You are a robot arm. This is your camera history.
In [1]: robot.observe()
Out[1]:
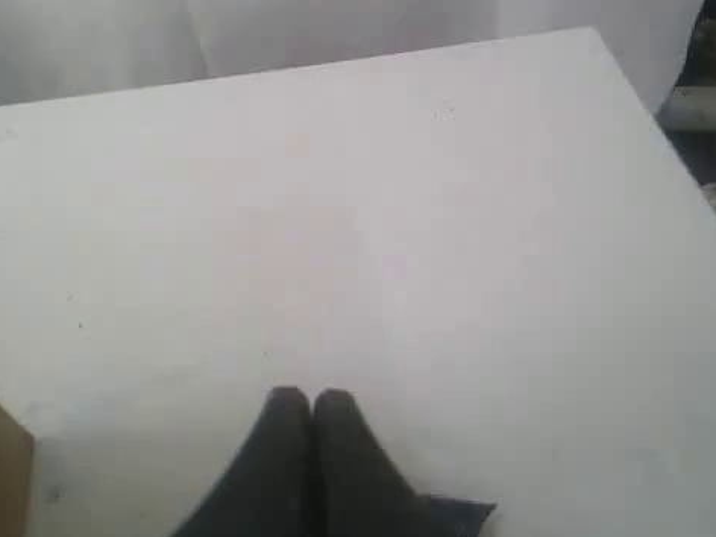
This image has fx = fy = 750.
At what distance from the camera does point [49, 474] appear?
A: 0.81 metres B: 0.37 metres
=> B
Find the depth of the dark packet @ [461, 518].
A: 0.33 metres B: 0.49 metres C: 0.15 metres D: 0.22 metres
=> A
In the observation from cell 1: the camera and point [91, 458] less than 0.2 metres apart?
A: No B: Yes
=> A
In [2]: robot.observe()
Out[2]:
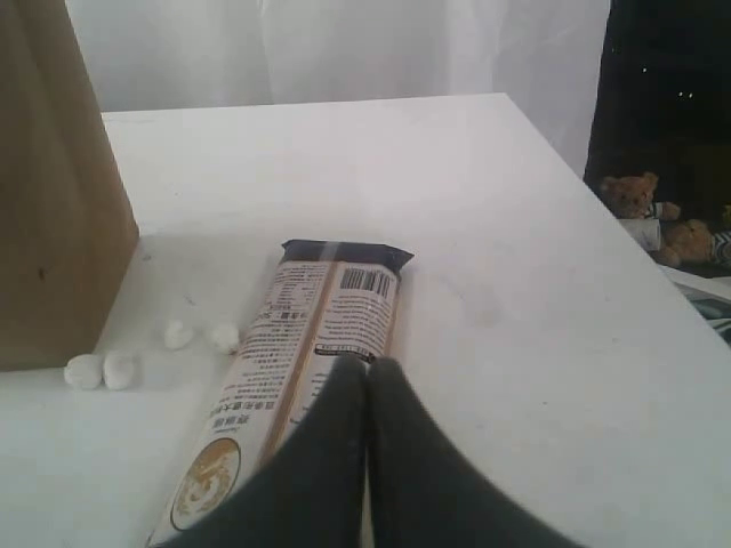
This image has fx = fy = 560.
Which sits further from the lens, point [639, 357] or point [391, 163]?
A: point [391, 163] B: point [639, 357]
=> A
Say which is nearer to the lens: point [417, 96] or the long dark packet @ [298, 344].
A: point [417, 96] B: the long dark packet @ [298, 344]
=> B
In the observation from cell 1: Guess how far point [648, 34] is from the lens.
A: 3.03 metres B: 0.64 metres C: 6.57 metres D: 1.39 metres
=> B
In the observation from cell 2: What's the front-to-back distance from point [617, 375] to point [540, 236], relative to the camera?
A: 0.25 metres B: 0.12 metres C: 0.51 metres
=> B
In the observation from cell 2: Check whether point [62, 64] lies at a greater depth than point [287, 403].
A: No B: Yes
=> B
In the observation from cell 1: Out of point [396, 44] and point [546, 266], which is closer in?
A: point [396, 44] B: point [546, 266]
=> B
